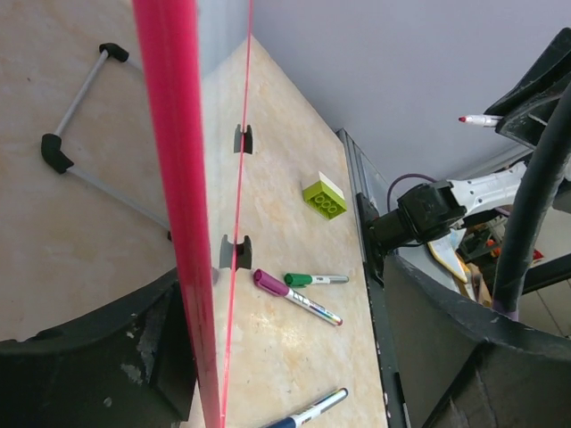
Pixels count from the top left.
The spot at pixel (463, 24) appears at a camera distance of 0.720 meters.
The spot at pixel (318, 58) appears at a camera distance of 0.776 meters.
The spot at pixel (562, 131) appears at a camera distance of 0.080 meters.
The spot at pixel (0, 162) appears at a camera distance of 0.217 meters.
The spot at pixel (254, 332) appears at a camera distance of 0.324 meters.
